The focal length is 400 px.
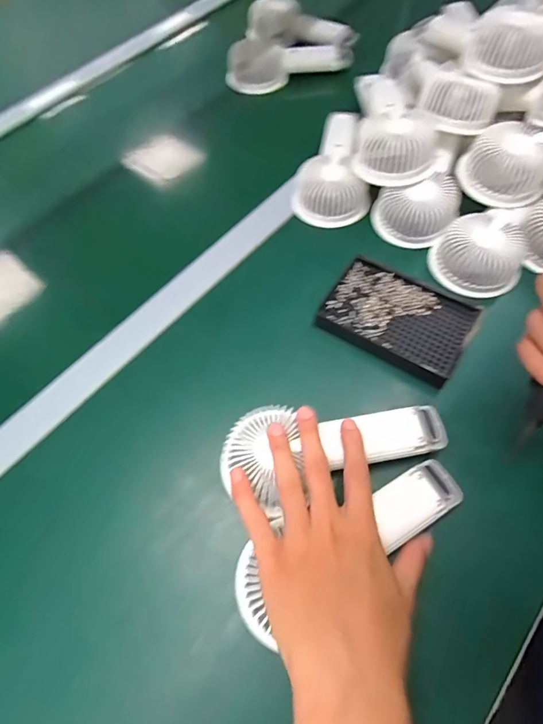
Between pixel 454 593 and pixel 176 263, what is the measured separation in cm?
84.5

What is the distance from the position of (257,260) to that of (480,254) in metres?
0.241

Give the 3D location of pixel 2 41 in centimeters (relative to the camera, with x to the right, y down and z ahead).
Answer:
(-84.1, -100.4, 124.0)

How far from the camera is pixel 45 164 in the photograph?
850 mm

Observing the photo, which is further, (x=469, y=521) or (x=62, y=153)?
(x=62, y=153)

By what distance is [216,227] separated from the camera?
2.740ft

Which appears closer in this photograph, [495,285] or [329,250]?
[495,285]

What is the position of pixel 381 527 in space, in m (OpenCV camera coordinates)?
(0.082, 0.123, 0.295)

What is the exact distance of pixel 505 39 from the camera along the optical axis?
0.401m

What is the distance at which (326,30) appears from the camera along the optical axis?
1.984 feet

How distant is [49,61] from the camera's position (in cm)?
129.3

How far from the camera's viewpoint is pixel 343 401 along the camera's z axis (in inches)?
21.71

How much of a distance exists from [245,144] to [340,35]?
20.6 cm

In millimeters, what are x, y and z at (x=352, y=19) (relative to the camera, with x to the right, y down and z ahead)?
(253, -1075, 1243)

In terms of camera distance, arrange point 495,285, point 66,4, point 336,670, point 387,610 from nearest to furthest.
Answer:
1. point 336,670
2. point 387,610
3. point 495,285
4. point 66,4

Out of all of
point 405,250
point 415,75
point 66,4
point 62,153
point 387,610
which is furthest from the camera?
point 66,4

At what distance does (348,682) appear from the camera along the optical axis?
20.1cm

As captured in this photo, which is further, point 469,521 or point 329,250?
point 329,250

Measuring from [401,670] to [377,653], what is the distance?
1.6 cm

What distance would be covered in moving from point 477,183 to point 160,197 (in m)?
0.644

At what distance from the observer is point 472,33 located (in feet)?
1.569

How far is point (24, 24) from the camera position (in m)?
1.199

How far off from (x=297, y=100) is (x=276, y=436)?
557 millimetres
